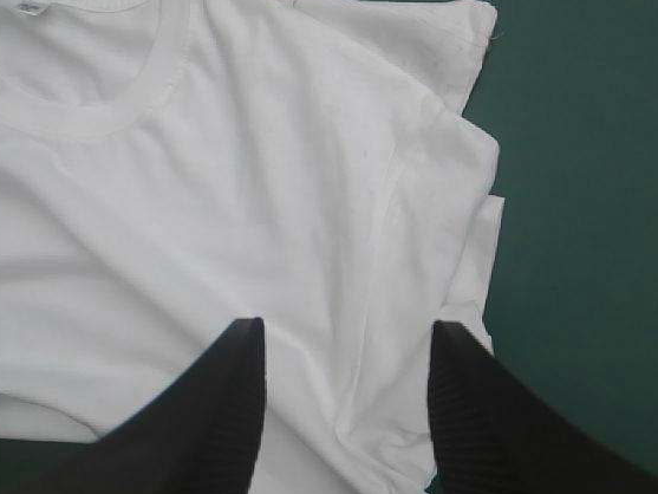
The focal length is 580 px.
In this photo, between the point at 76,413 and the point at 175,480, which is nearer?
the point at 175,480

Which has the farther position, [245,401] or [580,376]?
[580,376]

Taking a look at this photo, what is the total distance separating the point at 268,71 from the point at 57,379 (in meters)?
0.221

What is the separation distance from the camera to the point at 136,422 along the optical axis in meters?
0.082

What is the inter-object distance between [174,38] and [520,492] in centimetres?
34.6

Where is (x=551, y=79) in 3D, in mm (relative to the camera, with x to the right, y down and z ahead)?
(123, -92, 316)

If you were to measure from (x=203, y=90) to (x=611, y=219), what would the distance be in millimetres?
243

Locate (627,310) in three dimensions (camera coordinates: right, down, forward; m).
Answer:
(0.156, 0.033, 0.307)

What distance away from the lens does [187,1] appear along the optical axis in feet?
1.162

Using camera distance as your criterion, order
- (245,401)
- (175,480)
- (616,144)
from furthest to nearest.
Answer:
1. (616,144)
2. (245,401)
3. (175,480)

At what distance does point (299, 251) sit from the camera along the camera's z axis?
333 millimetres

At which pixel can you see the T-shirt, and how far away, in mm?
[200, 187], 348 mm

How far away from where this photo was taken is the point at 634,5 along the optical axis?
0.309 meters

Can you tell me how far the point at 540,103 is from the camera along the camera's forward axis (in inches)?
12.49

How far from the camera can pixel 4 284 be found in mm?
366

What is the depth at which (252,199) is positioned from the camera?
34.0cm

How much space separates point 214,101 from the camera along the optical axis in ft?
1.143

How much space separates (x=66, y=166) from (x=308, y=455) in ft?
0.738
